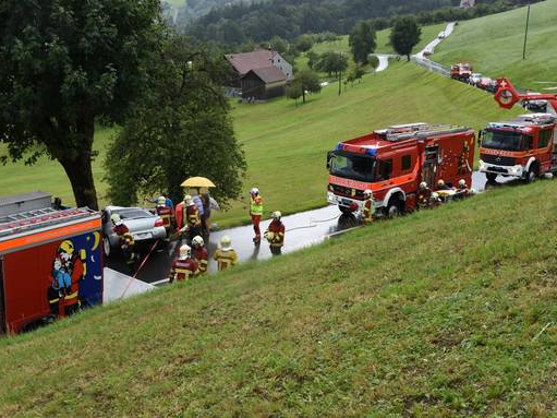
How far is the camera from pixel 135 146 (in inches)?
1050

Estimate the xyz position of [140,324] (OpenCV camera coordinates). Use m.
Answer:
(-2.50, 2.09, 10.93)

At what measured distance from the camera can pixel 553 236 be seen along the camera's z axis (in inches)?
383

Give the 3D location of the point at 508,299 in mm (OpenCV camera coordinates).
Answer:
(3050, 1200, 7862)

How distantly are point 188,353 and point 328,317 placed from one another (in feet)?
7.08

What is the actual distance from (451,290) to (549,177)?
18786 mm

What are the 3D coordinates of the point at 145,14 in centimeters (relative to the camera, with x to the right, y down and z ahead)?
(-430, -628, 1959)

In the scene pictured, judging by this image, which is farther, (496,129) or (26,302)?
(496,129)

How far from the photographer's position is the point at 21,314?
41.6 feet

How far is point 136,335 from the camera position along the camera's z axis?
10.2 m

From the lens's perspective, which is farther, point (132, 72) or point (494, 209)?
point (132, 72)

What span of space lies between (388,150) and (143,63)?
840 centimetres

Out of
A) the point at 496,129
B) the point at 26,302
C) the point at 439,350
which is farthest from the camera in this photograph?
the point at 496,129

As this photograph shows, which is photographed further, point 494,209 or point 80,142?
point 80,142

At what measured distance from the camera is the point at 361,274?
11017 millimetres

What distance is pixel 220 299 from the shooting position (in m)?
11.4

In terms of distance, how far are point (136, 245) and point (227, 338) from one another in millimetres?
9737

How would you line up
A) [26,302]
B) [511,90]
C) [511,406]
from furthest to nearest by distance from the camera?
[511,90] > [26,302] > [511,406]

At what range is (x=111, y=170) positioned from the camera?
2743cm

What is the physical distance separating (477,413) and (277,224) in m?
11.2

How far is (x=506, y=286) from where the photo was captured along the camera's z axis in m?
8.29

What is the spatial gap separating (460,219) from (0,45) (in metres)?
14.1

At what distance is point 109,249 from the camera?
18.4 meters
